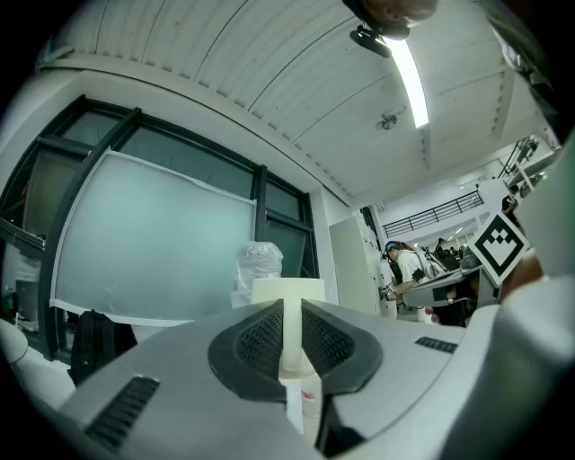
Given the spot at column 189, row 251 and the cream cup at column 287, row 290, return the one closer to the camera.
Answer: the cream cup at column 287, row 290
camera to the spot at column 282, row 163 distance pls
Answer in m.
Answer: 1.759 meters
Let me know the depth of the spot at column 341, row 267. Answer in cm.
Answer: 160.0 centimeters
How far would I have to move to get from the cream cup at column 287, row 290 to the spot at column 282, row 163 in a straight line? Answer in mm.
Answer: 1921 millimeters
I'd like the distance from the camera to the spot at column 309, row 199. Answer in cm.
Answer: 227.7 centimeters
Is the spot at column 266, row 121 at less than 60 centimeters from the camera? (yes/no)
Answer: no
